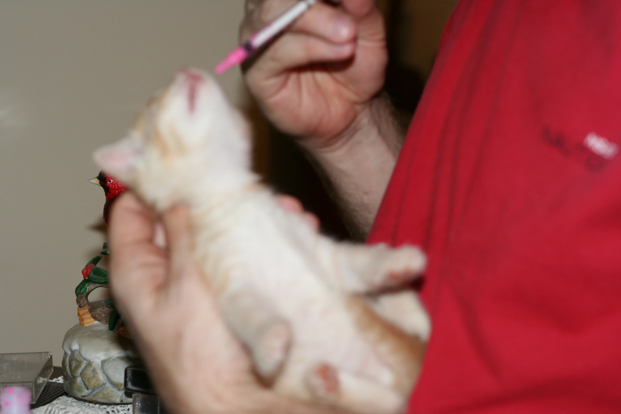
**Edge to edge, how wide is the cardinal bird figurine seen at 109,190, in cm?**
4.5

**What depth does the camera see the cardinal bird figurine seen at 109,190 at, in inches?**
25.8

